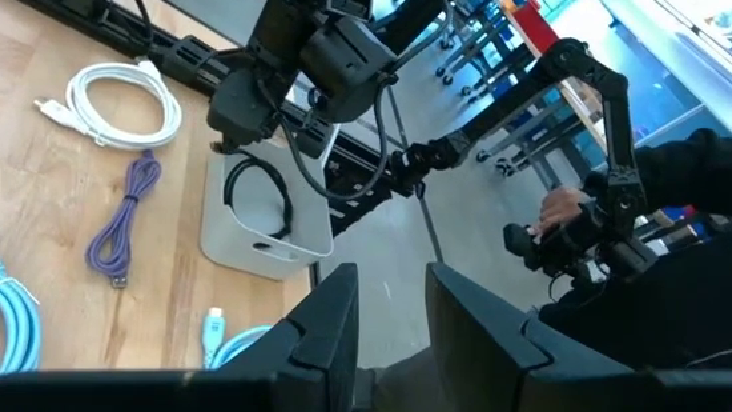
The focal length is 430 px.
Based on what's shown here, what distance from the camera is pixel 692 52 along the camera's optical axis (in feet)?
13.08

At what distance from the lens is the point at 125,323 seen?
38.2 cm

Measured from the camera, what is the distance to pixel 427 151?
0.84 meters

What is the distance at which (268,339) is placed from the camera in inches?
2.64

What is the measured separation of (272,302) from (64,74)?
0.36 metres

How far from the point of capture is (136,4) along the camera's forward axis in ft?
2.00

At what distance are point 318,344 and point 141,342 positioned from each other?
1.276 ft

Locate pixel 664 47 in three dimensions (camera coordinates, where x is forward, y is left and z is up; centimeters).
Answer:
(410.6, -280.4, 148.8)

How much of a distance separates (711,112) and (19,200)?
4.97 metres

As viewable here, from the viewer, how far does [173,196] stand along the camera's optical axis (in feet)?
1.63

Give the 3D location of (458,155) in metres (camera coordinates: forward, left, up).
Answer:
(0.800, -0.169, 0.093)

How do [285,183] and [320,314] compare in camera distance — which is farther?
[285,183]

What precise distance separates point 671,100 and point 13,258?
196.67 inches

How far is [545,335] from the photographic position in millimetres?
70

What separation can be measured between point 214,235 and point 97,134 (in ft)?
0.55

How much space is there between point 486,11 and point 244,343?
4675 mm

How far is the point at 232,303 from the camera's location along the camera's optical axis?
47.5cm

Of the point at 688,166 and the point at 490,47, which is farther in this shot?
the point at 490,47

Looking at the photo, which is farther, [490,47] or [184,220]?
[490,47]

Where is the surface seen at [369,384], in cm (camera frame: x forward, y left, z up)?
(107.2, -0.7, -44.3)

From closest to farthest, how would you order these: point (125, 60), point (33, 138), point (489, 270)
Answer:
point (33, 138)
point (125, 60)
point (489, 270)

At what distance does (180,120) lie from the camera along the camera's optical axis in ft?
1.77

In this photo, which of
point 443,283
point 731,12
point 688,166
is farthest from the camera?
point 731,12
